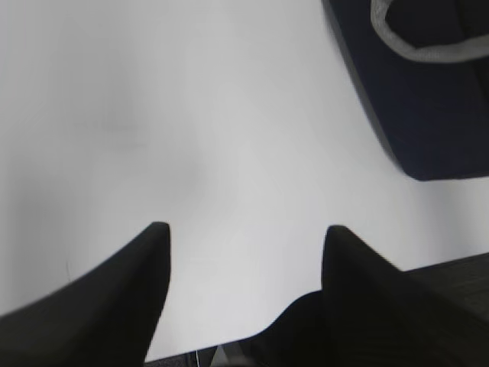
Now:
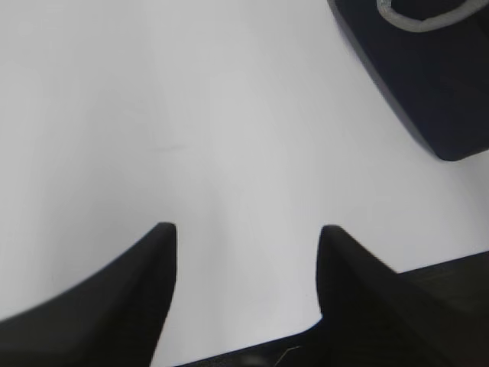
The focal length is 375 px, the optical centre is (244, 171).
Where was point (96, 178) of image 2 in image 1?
[46, 191]
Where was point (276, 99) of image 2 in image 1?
[248, 102]
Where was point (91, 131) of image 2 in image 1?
[38, 135]
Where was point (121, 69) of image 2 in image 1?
[73, 57]
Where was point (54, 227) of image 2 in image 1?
[1, 246]
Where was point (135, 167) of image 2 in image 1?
[91, 178]
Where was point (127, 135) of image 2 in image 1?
[81, 141]
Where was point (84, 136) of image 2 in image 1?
[30, 140]
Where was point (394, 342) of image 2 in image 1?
on the gripper
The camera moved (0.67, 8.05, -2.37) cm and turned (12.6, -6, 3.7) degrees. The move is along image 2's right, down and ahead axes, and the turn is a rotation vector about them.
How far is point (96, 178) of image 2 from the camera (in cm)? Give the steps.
Same point in image 1: (46, 191)
Lens distortion: small
Corrected for the turn = (46, 191) rotated by (-12.6, 6, -3.7) degrees = (92, 285)
Shift in y = 285 - 178 = 107 px
Pixels from centre = 285 - 171 = 114 px
Depth = (focal length * move down - pixels from centre * move ahead) / shift = (375 * 8.05 - 114 * (-2.37)) / 107 = (3018.75 - (-270.18)) / 107 = 3288.93 / 107 = 30.7 cm
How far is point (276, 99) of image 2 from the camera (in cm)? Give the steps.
Same point in image 1: (248, 102)
Lens distortion: small
Corrected for the turn = (248, 102) rotated by (-12.6, 6, -3.7) degrees = (285, 184)
Shift in y = 184 - 99 = 85 px
Pixels from centre = 184 - 171 = 13 px
Depth = (focal length * move down - pixels from centre * move ahead) / shift = (375 * 8.05 - 13 * (-2.37)) / 85 = (3018.75 - (-30.81)) / 85 = 3049.56 / 85 = 35.9 cm
